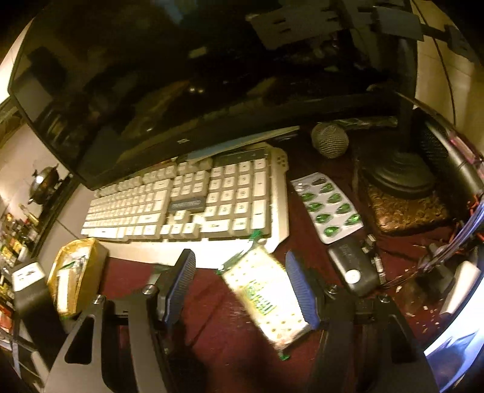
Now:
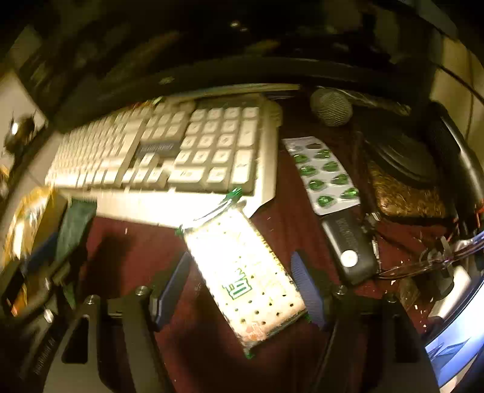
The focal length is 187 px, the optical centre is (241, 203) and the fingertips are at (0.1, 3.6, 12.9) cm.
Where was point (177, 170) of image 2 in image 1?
[207, 224]
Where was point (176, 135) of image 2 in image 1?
[201, 193]
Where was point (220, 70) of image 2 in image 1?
[228, 127]
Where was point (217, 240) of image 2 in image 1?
[248, 273]
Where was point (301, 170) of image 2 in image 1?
[308, 207]
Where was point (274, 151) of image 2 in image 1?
[284, 195]
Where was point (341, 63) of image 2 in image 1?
[331, 96]
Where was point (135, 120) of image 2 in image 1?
[162, 179]
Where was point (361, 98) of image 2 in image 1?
[356, 122]
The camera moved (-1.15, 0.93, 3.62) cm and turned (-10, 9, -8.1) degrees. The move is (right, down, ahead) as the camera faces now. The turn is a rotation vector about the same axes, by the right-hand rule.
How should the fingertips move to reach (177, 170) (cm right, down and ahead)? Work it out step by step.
In image 1: (207, 224)
Lens distortion: too large to triangulate
Depth: about 15.9 cm
Right of the camera: about -5.7 cm
Down from the camera: about -2.9 cm
From the fingertips = (right, down, depth) - fingertips = (-5.7, -2.9, 15.9) - (0.1, 3.6, 12.9) = (-5.8, -6.5, 3.0) cm
Between the fingers? no
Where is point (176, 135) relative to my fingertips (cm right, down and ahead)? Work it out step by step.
In image 1: (201, 193)
Lens distortion: too large to triangulate
Depth: about 18.2 cm
Right of the camera: about -6.9 cm
Down from the camera: about -7.3 cm
From the fingertips = (right, down, depth) - fingertips = (-6.9, -7.3, 18.2) - (0.1, 3.6, 12.9) = (-7.0, -10.9, 5.3) cm
Between the fingers? no
